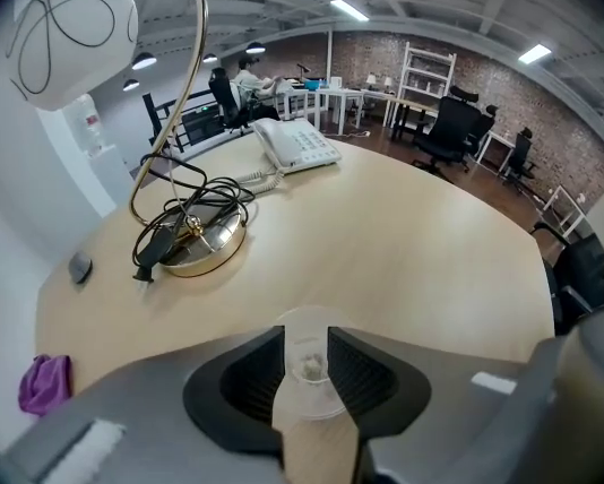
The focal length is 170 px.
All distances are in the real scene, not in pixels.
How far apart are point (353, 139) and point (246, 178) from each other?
2.99m

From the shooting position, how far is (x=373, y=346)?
7.0 cm

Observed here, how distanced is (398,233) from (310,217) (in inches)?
5.65

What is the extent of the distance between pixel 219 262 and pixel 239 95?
259.3cm

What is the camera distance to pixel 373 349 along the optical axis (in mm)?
66

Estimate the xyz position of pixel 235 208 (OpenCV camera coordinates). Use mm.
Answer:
(-102, -52, 253)

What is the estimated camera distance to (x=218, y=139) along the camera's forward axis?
247.2cm

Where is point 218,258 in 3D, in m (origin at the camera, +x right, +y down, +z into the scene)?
(-0.109, 0.021, 0.211)

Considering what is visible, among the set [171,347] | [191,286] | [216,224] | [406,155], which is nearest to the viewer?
[171,347]

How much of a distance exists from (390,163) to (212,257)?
47.5cm

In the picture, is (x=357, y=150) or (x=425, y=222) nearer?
(x=425, y=222)

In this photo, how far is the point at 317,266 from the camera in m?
0.21

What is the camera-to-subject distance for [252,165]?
0.40 meters

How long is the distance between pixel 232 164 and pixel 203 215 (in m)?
0.24

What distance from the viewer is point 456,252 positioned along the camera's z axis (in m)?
0.22

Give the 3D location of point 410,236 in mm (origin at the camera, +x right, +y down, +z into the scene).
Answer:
(171, -9, 245)

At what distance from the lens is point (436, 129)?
1.51m

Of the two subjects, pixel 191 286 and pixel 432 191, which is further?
pixel 432 191

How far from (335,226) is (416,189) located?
0.24 metres

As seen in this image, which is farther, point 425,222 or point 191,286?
point 425,222

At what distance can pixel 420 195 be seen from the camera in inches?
12.62

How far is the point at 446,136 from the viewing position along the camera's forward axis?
1424 millimetres

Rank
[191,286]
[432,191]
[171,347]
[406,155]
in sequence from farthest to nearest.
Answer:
[406,155]
[432,191]
[191,286]
[171,347]
